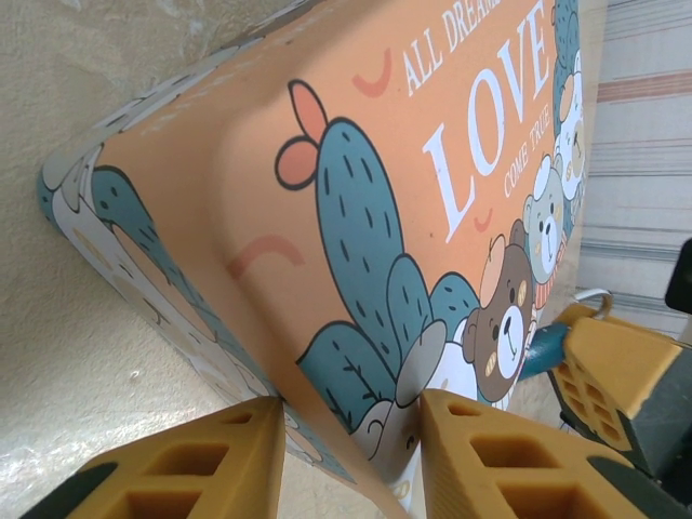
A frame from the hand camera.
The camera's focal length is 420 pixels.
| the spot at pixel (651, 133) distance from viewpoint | 0.572 m |
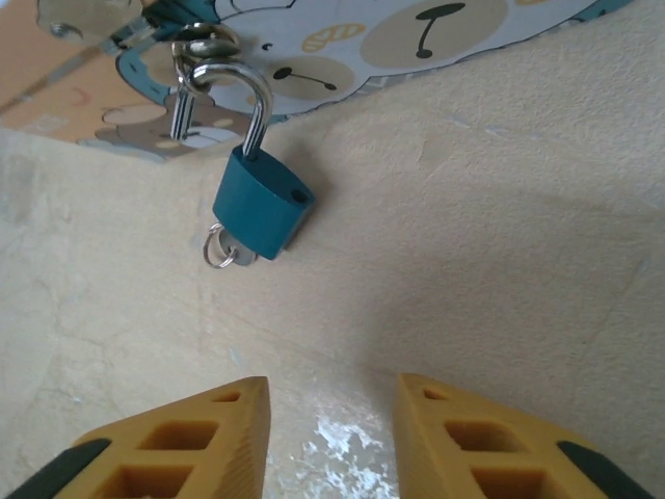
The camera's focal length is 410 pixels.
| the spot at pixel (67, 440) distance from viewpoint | 0.195 m |
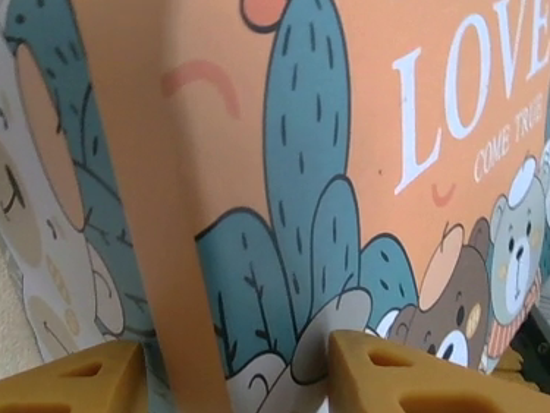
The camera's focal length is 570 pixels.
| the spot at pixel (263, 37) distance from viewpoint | 0.065 m |
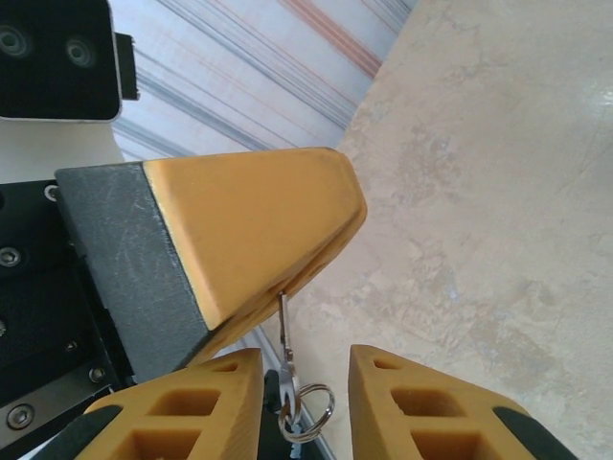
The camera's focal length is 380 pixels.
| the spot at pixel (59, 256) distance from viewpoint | 0.102 m |
